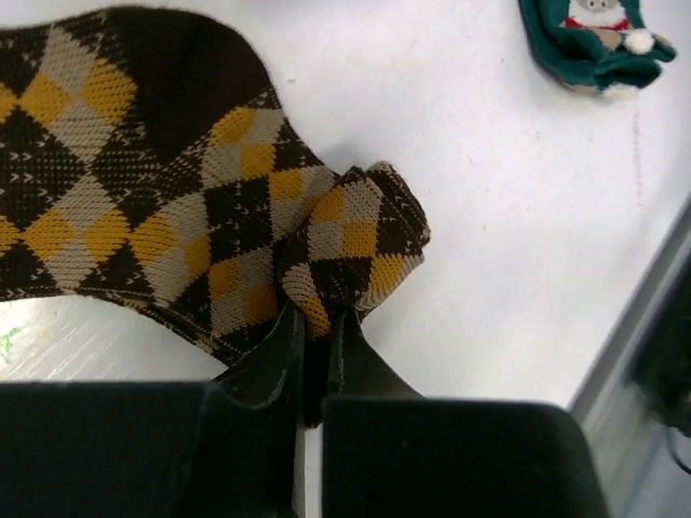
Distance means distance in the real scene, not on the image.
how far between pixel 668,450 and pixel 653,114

Around 213 mm.

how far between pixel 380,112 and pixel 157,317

Around 119 mm.

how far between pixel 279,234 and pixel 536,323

Around 146 mm.

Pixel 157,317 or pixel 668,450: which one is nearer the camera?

Pixel 157,317, I think.

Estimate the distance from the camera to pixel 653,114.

The depth is 264 mm.

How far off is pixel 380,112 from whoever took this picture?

178 mm.

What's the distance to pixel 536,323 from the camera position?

Close to 218 mm.

